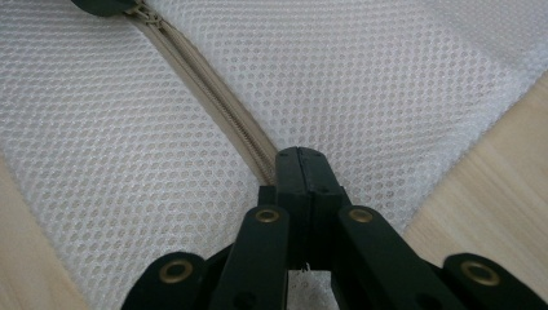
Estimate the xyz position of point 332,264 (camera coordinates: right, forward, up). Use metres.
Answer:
(0.016, 0.074, -0.029)

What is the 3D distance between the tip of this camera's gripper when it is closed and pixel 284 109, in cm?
2.9

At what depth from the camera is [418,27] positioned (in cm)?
13.5

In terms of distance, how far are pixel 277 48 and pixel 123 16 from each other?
0.08m

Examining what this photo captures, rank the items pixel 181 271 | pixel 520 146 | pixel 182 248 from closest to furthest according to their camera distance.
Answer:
1. pixel 181 271
2. pixel 182 248
3. pixel 520 146

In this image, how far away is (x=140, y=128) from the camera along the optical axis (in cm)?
11.9

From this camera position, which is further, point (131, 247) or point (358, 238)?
point (131, 247)

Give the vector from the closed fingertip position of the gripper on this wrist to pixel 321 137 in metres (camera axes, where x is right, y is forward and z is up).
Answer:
(0.011, 0.008, 0.014)

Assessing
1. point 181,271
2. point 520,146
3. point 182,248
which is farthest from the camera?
point 520,146

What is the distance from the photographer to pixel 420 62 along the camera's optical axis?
0.427 ft

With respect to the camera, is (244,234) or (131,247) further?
(131,247)

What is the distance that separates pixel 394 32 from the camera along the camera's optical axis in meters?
0.13

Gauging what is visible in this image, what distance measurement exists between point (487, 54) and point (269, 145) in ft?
0.37

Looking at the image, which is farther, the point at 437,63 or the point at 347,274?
the point at 437,63

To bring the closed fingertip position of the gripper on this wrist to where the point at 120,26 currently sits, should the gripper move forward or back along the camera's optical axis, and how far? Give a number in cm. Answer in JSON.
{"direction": "forward", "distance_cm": 2.2}

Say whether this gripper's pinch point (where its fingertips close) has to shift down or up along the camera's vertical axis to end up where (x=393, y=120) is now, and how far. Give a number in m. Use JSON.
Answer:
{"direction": "up", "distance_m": 0.021}

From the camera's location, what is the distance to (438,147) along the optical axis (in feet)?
0.39

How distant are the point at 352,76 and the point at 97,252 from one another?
0.13 metres

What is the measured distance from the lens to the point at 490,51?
0.434 ft

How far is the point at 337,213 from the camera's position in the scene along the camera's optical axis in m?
0.07

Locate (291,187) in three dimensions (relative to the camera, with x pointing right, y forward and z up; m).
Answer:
(0.005, 0.077, -0.009)

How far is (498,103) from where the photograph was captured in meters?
0.12

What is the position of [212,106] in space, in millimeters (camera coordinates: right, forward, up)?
(-27, 124, 21)

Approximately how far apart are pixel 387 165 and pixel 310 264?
60 millimetres

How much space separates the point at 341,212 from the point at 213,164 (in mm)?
62

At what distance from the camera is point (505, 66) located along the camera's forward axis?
0.13 m

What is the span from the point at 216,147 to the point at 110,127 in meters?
0.05
